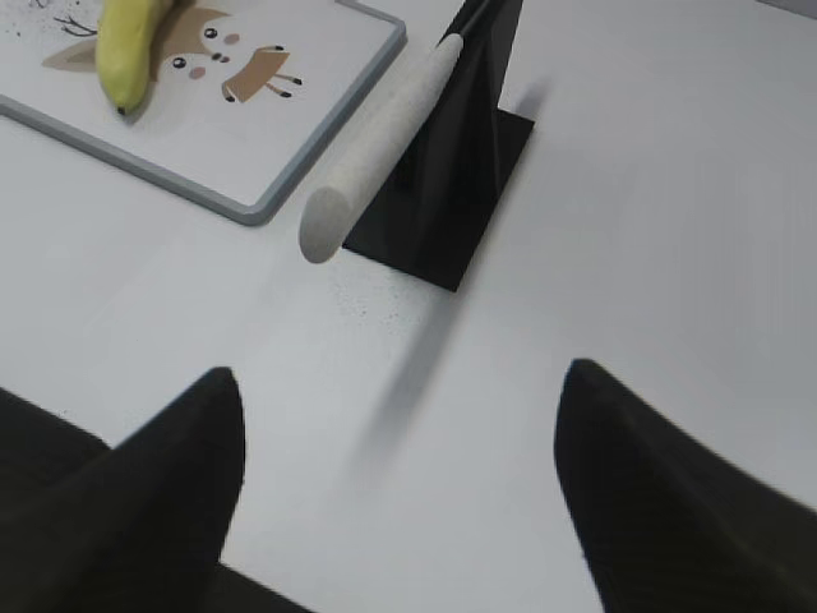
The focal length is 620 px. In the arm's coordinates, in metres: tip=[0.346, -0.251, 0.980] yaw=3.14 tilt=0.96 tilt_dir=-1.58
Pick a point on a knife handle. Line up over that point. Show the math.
Knife handle: pixel (377, 134)
Spot straight below the gripper: (394, 562)
Gap right in the image ~ -0.008 m
Gap up in the image ~ 0.137 m
Image right, in the arm's axes = (cos(yaw), sin(yaw)) = (cos(3.14), sin(3.14)) = (-1.000, 0.002)
Image up, in the arm's axes = (-sin(yaw), cos(yaw)) = (-0.002, -1.000)
Move = gap right * image right + gap up * image up = -0.008 * (-1.000, 0.002) + 0.137 * (-0.002, -1.000) = (0.008, -0.137) m
New position = tip + move = (0.346, -0.251) + (0.008, -0.137) = (0.354, -0.388) m
Distance to move = sqrt(0.008**2 + (-0.137)**2) = 0.137 m
Lined up to begin with (within 0.02 m)? 0.137 >= 0.02, so no
